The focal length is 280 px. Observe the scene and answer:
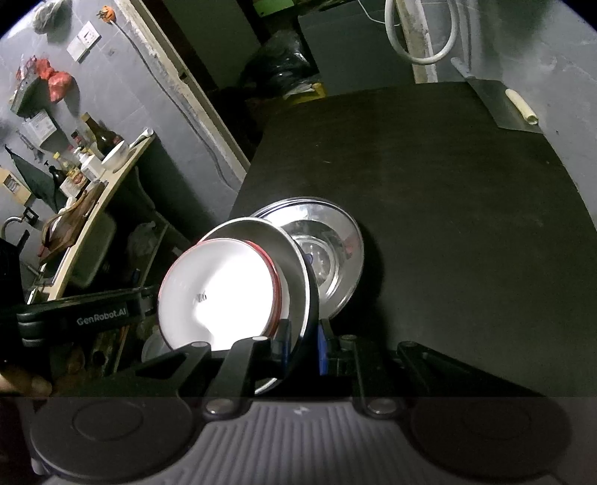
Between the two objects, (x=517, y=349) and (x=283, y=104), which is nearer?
(x=517, y=349)

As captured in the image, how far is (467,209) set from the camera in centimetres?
25.8

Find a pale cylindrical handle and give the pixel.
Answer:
(520, 106)

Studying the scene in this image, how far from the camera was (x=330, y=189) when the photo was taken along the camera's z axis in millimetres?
345

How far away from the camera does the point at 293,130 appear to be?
0.461m

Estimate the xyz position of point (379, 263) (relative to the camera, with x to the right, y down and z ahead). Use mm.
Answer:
(75, 5, 266)

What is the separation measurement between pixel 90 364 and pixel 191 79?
1.060m

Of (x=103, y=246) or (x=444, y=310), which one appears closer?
(x=444, y=310)

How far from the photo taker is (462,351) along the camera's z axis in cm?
19.2

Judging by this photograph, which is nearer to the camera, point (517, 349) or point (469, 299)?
point (517, 349)

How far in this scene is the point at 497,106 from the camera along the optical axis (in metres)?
0.316

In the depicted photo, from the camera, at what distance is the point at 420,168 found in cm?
31.0

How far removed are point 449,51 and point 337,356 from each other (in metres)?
0.718

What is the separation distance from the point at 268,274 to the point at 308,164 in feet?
0.916

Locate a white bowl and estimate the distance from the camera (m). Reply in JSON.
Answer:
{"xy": [219, 291], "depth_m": 0.163}

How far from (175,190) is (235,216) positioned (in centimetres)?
92.5

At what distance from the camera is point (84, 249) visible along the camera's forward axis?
0.726m

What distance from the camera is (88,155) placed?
34.83 inches

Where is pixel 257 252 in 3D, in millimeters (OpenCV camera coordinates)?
(-27, -4, 160)
